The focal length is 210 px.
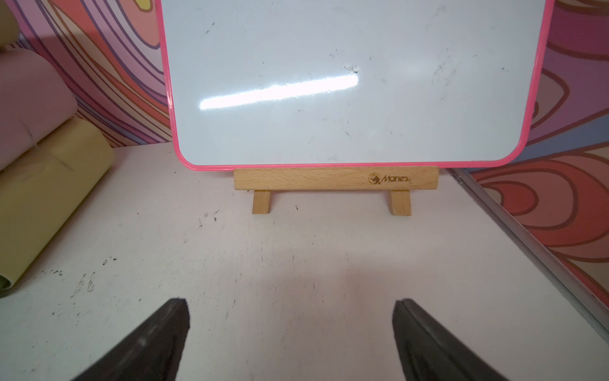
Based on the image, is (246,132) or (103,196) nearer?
(246,132)

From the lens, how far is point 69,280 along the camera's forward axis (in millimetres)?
201

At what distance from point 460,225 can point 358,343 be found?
0.158 m

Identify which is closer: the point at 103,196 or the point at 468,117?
the point at 468,117

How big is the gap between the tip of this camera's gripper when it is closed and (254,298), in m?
0.099

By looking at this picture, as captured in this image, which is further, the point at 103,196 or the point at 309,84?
the point at 103,196

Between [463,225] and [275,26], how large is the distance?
0.873ft

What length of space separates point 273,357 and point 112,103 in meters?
0.460

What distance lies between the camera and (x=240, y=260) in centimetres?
20.6

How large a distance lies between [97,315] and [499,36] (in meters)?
0.419

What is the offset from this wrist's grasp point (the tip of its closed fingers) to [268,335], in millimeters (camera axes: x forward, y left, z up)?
(67, 21, -52)

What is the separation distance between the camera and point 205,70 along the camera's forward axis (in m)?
0.216

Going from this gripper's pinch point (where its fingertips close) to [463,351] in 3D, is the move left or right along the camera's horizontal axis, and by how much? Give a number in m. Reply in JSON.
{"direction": "right", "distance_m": 0.054}

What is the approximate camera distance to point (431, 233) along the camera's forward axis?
21.7 cm

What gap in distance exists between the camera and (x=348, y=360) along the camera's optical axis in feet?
0.494

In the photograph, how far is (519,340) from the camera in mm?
156

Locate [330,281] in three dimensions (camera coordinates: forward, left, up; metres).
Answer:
(0.188, -0.030, -0.075)

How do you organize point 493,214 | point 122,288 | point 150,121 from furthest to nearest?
point 150,121
point 493,214
point 122,288

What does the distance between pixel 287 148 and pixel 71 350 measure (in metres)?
0.233

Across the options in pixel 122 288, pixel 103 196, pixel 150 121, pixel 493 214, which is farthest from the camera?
pixel 150 121

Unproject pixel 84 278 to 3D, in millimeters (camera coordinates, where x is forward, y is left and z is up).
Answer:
(202, 201, -78)

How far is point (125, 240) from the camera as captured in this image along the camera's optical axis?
0.754ft

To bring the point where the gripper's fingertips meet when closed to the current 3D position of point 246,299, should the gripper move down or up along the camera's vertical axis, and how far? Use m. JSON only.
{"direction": "down", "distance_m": 0.036}

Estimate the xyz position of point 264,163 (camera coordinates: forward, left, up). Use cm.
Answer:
(22.9, 3.4, 2.6)

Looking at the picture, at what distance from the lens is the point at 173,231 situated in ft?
0.767

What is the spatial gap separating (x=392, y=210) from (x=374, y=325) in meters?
0.111

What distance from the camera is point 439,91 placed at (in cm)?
20.6
